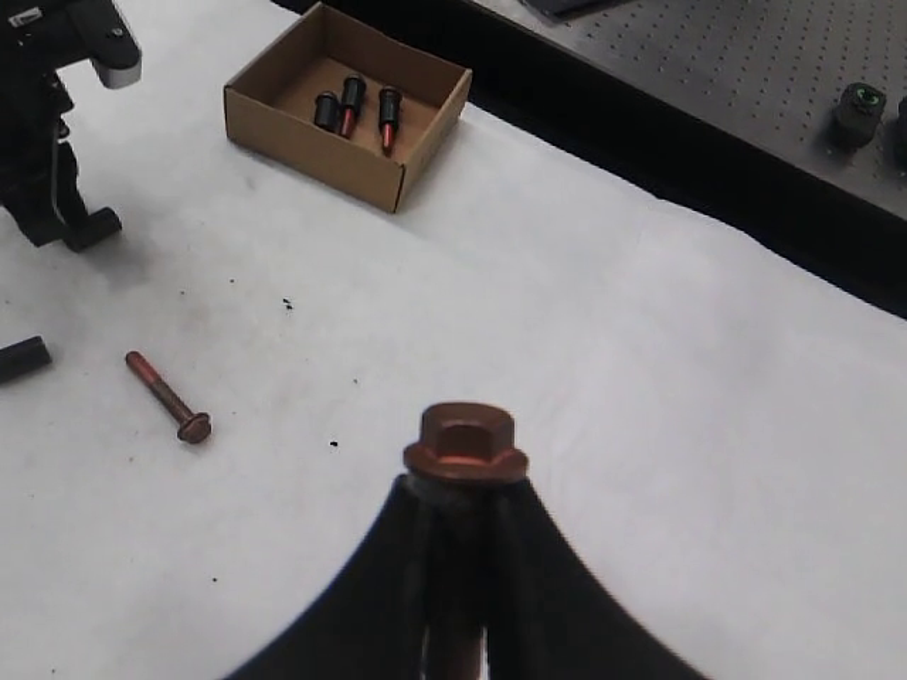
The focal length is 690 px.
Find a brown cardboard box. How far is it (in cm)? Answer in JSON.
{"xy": [291, 67], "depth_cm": 58.4}
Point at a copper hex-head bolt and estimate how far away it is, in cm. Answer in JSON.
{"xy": [464, 446], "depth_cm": 10.2}
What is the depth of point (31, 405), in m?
0.40
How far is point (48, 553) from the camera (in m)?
0.36
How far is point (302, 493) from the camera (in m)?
0.41
